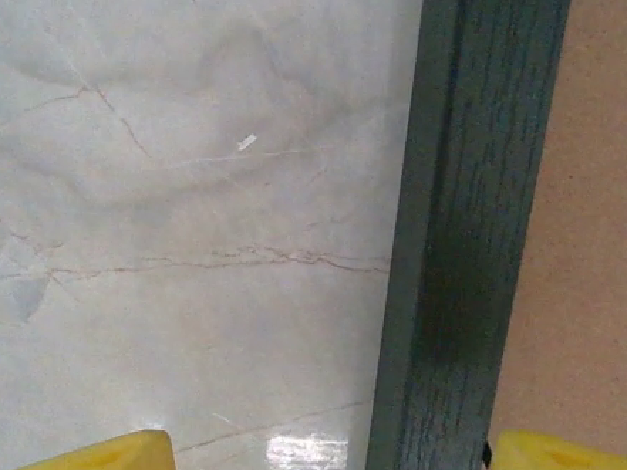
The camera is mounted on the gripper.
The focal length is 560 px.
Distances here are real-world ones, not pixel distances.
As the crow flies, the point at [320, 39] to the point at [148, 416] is 94 millimeters.
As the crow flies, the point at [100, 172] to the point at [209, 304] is 37 millimeters.
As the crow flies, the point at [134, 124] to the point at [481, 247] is 72 millimeters.
